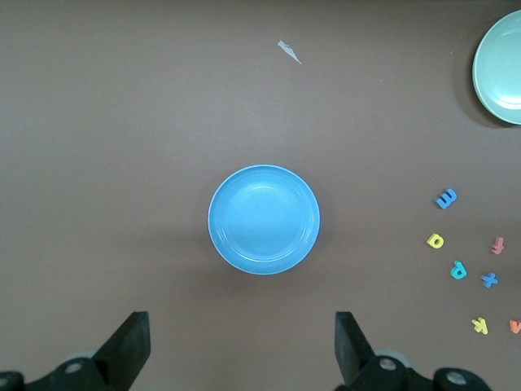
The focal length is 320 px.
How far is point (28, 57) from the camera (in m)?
0.54
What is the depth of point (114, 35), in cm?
53.9
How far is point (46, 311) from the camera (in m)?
0.58
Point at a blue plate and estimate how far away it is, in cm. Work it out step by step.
Position in the image: (264, 218)
Opposite edges: (207, 219), (320, 219)
Apparent span = 320 - 207 = 113 px
True span ~ 19.9 cm
Depth = focal length * true span / apparent span = 320 * 19.9 / 113 = 56.4 cm
